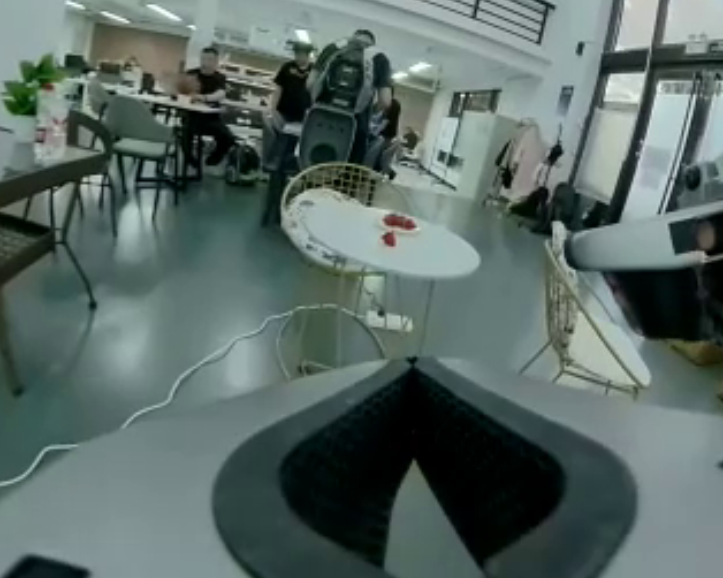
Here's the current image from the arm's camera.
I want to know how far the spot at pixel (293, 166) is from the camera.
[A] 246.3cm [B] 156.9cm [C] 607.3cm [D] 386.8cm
A
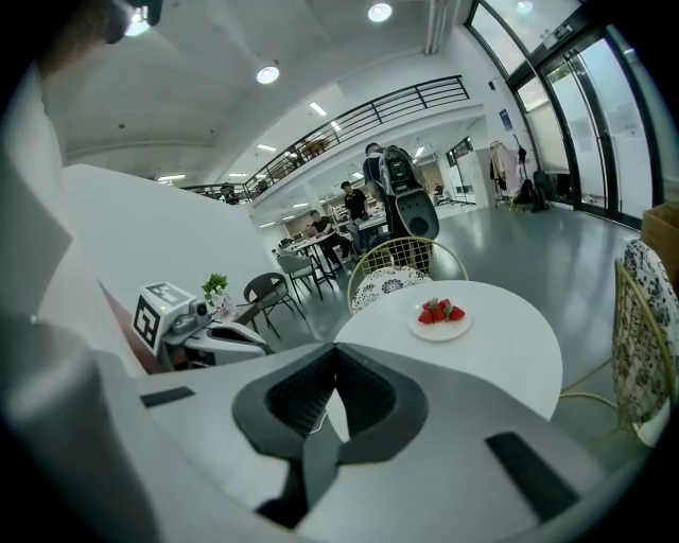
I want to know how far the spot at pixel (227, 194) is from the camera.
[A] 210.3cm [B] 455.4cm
B
